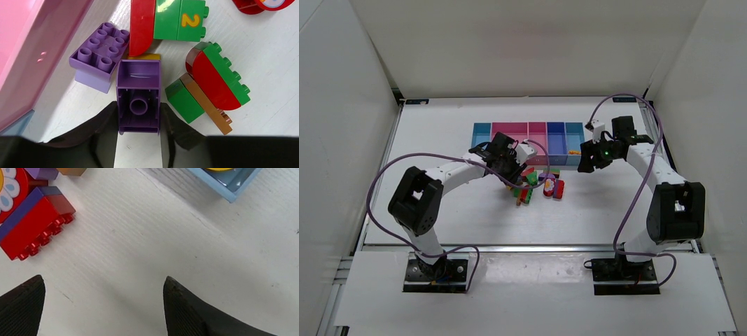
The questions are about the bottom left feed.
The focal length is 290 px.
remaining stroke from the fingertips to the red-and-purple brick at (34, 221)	84 mm
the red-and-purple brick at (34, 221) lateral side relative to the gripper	left
